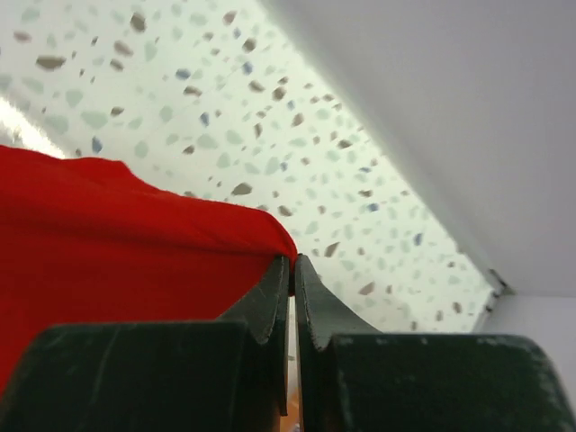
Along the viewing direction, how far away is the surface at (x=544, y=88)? roughly 356 mm
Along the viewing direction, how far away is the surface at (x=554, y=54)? roughly 330 mm
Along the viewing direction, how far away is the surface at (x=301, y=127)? roughly 463 mm
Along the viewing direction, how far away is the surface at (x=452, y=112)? roughly 441 mm
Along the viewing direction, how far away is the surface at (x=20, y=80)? roughly 336 mm
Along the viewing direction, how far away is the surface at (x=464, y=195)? roughly 524 mm
